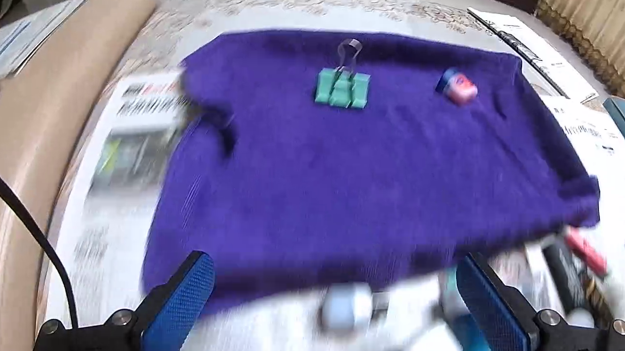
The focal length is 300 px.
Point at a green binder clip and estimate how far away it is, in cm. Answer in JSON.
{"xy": [341, 86], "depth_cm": 24.0}
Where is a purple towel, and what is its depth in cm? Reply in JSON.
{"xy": [322, 195], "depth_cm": 19.4}
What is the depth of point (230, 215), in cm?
16.1
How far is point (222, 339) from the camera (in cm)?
13.6
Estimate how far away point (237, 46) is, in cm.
23.7
